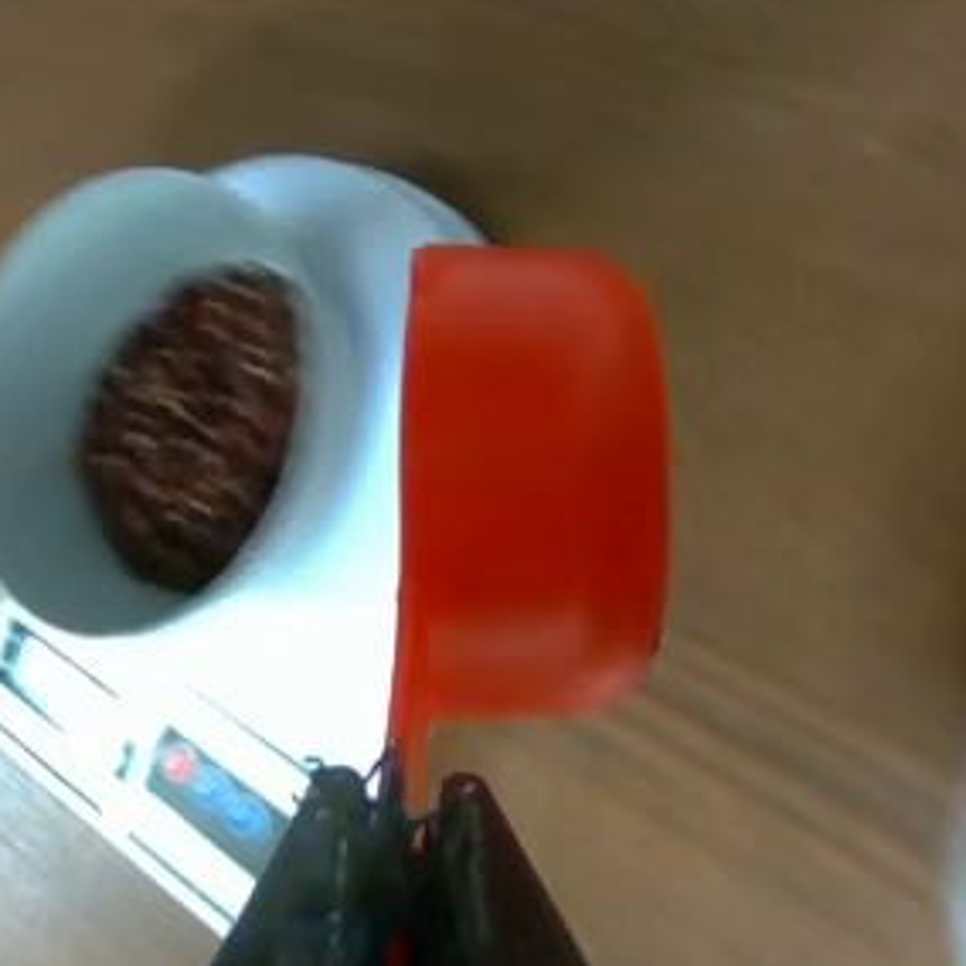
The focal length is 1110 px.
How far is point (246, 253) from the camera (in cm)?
31.2
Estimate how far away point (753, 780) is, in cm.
27.6
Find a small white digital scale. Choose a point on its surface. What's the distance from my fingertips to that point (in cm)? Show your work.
Where the fingertips would meet: at (416, 828), depth ≈ 9.5 cm
Small white digital scale: at (168, 719), depth ≈ 33.8 cm
Ahead = object depth - fingertip depth = 33.8 - 9.5 = 24.3 cm
Right of the fingertips ≈ -7.7 cm
Down from the fingertips ≈ 5.6 cm
Total distance = √(ahead² + right² + down²) = √(24.3² + (-7.7)² + 5.6²) = 26.1 cm
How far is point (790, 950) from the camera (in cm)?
26.7
